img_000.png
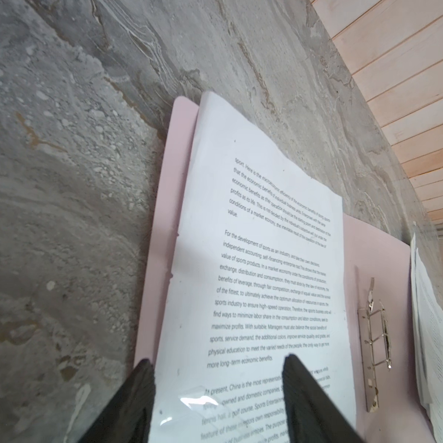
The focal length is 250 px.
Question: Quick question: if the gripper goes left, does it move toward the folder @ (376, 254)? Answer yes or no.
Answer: No

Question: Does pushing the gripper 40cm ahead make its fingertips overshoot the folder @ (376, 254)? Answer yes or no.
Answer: Yes

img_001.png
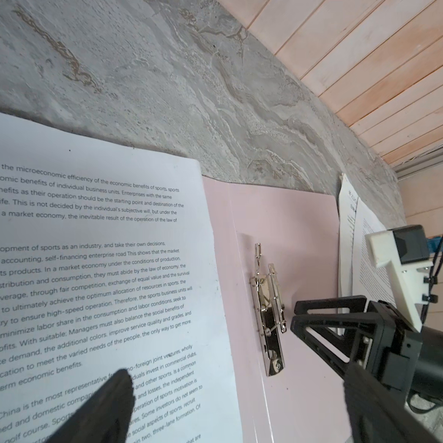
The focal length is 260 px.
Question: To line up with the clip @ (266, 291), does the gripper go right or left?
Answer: Right

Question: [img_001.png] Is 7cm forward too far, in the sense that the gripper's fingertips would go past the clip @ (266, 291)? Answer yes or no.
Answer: No

